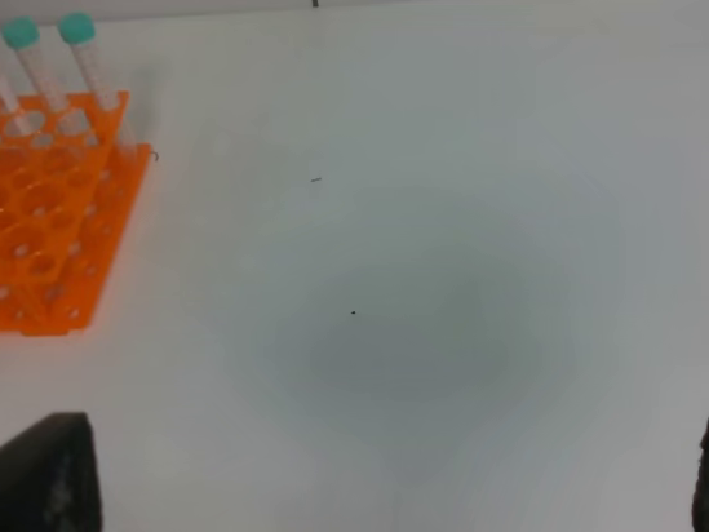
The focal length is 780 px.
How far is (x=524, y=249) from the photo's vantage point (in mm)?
505

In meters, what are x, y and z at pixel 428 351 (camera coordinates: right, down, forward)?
(0.043, 0.051, 0.457)

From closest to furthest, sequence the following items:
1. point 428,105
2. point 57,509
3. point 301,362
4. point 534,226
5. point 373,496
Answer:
point 57,509
point 373,496
point 301,362
point 534,226
point 428,105

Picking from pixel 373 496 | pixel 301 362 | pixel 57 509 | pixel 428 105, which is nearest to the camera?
pixel 57 509

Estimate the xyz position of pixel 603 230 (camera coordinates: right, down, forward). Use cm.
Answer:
(16.4, -2.3, 51.1)

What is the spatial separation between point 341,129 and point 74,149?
0.196 metres

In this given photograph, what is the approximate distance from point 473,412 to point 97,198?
0.975 feet

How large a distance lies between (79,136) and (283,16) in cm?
26.9

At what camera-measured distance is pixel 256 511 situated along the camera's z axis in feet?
1.310

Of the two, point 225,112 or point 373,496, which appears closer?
point 373,496

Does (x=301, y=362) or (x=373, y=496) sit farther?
(x=301, y=362)

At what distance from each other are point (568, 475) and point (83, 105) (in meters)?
0.397

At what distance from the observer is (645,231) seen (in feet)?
1.663

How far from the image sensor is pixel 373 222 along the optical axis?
1.755 feet

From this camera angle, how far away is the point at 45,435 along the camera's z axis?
0.348 feet

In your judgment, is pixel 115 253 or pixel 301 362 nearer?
pixel 301 362

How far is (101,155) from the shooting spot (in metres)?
0.534

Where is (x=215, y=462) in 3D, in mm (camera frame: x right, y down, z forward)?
(-75, 106, 420)

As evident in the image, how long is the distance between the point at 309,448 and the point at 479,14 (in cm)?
45.2

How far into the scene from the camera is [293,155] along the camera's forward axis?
591mm

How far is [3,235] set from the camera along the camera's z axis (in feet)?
1.589

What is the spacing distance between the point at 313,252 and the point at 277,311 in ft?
0.176

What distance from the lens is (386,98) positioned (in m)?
0.631
